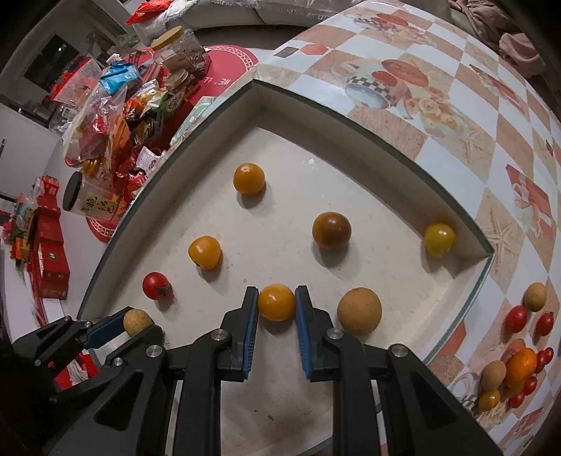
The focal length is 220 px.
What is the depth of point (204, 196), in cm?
16.1
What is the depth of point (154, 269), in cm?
16.0
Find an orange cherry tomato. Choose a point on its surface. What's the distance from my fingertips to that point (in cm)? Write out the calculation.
Where the fingertips would meet: at (277, 298), depth ≈ 12.9 cm
Orange cherry tomato: at (276, 302), depth ≈ 11.2 cm
Forward = object depth − fingertip depth = 11.2 − 12.9 = -1.7 cm
Right of the fingertips ≈ -0.1 cm
Down from the fingertips ≈ -0.3 cm
Straight-line distance = √(forward² + right² + down²) = √((-1.7)² + (-0.1)² + (-0.3)²) = 1.7 cm
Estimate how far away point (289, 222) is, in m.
0.140
